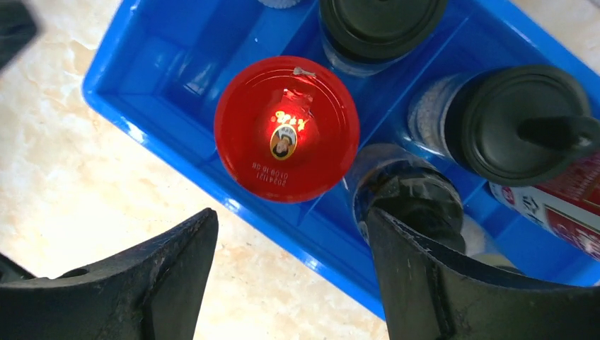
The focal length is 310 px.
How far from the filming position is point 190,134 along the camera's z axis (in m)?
0.245

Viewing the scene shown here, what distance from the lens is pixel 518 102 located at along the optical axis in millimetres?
148

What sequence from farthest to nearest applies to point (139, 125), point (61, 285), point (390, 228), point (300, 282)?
point (300, 282), point (139, 125), point (390, 228), point (61, 285)

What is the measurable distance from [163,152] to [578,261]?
0.289 metres

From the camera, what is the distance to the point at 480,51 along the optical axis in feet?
0.682

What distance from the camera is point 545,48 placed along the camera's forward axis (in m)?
0.169

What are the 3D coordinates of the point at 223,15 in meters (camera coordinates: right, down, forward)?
(-0.065, -0.131, 0.257)

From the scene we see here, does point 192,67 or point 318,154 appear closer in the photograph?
point 318,154

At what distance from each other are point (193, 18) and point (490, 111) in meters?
0.223

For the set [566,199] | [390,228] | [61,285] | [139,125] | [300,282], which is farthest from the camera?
[300,282]

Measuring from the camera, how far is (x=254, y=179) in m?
0.141

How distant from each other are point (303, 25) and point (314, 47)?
0.031 m

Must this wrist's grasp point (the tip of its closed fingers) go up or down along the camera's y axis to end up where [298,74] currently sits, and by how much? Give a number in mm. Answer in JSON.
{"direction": "up", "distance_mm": 62}

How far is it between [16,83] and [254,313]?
32.7 centimetres

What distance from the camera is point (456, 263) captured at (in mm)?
83

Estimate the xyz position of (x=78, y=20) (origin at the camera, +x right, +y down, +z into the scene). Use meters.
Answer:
(-0.199, -0.136, 0.272)

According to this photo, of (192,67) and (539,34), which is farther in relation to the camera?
(192,67)

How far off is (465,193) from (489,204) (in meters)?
0.074

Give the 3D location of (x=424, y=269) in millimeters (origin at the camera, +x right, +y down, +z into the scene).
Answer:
(34, 27, 83)

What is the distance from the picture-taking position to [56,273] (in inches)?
13.29

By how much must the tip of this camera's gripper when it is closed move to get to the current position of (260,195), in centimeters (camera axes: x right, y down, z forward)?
(-1.5, -0.9, -0.5)

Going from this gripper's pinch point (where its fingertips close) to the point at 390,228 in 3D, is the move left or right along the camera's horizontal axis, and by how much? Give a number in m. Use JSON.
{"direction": "right", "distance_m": 0.038}

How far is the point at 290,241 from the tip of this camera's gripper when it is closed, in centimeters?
6.4

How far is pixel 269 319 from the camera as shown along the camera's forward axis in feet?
1.069

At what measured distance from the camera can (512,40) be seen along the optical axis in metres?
0.174

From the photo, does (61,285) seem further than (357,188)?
No

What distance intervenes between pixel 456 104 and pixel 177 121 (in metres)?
0.206
